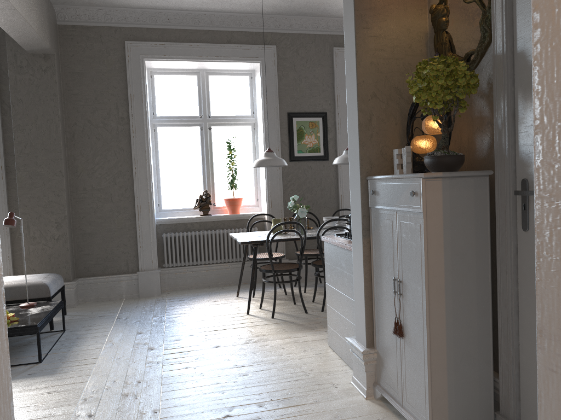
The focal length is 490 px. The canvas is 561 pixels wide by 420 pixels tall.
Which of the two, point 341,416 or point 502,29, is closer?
point 502,29

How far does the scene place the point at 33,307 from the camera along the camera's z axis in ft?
13.8

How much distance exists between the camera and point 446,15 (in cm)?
264

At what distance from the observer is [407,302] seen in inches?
94.0

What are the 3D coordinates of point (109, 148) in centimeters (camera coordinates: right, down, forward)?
(-221, -71, 558)

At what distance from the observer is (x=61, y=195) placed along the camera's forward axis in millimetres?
5289

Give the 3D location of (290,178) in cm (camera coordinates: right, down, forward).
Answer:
(-14, -40, 614)

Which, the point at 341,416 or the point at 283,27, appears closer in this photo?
the point at 341,416

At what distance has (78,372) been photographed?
344 centimetres

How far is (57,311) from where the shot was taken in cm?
423

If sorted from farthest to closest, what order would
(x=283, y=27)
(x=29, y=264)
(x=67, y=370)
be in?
1. (x=283, y=27)
2. (x=29, y=264)
3. (x=67, y=370)

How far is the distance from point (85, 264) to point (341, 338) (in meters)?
3.49

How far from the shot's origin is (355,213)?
289 centimetres

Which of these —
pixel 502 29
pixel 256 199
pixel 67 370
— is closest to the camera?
pixel 502 29

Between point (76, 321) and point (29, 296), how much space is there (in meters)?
0.55

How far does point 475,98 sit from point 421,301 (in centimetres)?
106

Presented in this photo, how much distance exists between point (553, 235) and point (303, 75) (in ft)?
18.1

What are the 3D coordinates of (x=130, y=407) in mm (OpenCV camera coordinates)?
(-1004, 1157, 2843)

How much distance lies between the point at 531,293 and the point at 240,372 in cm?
199

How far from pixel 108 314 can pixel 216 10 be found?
3587 millimetres

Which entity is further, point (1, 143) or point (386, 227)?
point (1, 143)

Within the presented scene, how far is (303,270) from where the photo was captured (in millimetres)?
6218

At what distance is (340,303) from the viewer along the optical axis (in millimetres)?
3410
